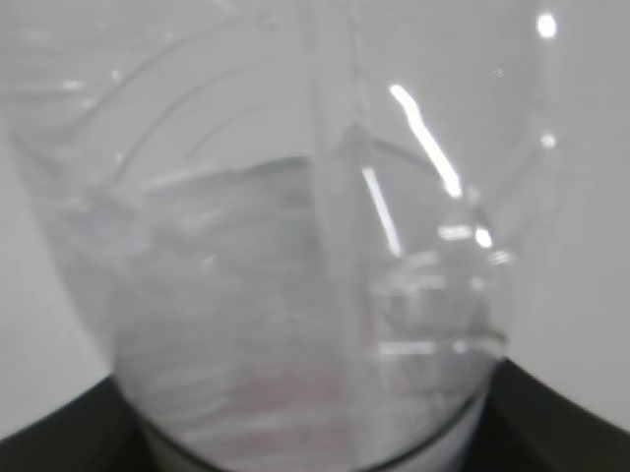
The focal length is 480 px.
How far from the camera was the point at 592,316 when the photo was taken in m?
0.270

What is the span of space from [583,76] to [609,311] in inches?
6.10

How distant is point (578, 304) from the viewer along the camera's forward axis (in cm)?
27.3

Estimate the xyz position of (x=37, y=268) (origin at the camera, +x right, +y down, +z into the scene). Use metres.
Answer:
(-0.169, 0.031, 0.296)

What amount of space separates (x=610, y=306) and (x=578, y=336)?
0.027 metres

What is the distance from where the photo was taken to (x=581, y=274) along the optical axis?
27.8 centimetres

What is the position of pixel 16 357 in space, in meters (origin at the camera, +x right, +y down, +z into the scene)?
(-0.168, 0.078, 0.272)

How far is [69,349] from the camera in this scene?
0.320m

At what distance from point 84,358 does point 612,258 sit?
34.2cm

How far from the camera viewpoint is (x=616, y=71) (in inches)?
12.51

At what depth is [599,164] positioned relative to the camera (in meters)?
0.297

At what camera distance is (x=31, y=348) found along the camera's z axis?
11.18 inches

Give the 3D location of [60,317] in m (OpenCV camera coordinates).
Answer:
(-0.165, 0.064, 0.314)

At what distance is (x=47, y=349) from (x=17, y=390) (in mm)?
32

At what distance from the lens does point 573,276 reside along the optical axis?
278mm

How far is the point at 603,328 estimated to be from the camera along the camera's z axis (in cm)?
26.7

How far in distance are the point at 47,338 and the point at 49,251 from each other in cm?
5.4

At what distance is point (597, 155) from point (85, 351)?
0.359 metres
